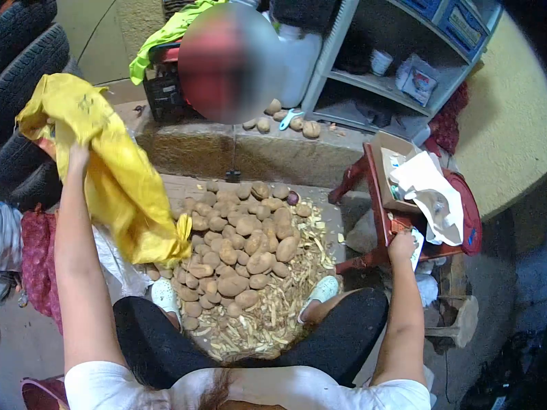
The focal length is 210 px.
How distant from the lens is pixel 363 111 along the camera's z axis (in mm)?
815

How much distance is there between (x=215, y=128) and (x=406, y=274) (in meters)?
0.754

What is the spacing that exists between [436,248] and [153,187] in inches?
42.71

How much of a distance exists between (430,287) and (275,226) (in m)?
1.092

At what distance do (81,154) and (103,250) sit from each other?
0.448m

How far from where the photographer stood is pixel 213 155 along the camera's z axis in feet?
2.733

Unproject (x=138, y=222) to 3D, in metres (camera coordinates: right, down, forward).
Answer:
(-0.458, 0.058, 0.607)

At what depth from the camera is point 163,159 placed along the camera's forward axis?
812 mm

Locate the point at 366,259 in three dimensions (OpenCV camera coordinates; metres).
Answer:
(0.338, 0.193, 0.683)

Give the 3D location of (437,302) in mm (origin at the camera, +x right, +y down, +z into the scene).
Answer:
(1118, 630, 965)

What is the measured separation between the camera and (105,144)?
36.4 cm

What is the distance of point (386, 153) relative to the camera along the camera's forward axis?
0.710 meters

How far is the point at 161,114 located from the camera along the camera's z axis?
64.3 centimetres

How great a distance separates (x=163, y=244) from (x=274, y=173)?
1.955 ft

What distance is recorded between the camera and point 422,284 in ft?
3.240

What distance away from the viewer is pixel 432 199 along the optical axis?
57.1 cm

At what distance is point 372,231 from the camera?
0.934 metres
